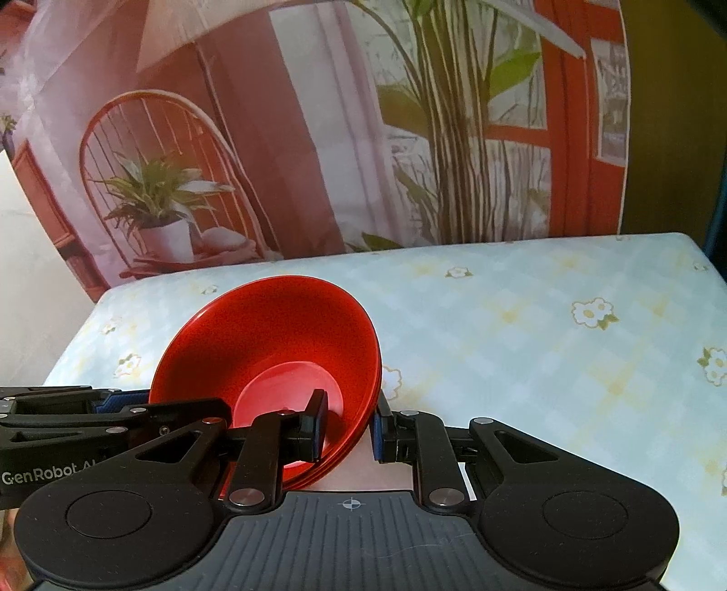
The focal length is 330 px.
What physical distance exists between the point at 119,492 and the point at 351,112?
401 millimetres

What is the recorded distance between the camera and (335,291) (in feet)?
0.50

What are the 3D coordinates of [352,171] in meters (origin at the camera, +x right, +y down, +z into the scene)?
(0.006, -0.184, 0.400)

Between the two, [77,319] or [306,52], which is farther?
[77,319]

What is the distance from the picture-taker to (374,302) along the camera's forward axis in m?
0.33

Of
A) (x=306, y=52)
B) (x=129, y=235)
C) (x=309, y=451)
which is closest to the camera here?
(x=309, y=451)

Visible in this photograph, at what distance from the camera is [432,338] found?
0.903 feet

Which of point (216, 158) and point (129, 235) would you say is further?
point (129, 235)

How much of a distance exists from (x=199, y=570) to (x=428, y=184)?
416 mm

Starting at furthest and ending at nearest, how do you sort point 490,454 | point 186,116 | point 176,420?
1. point 186,116
2. point 176,420
3. point 490,454

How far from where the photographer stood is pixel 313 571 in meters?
0.04

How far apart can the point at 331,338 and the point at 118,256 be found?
0.72 m

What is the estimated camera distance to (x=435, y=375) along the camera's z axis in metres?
0.25

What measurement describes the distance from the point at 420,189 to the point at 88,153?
60.0 centimetres

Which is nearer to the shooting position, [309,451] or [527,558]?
[527,558]

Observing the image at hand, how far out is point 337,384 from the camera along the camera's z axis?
0.541ft

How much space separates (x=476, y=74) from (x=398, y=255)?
0.744 feet

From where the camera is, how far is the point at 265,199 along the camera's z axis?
0.46m

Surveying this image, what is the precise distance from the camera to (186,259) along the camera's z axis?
0.57m

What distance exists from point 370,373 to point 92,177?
68.9 cm

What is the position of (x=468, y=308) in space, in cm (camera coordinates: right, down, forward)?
(10.6, -0.8, 28.8)

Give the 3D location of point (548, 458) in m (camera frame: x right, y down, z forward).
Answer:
(0.047, 0.033, 0.066)

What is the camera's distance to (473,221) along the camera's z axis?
402mm
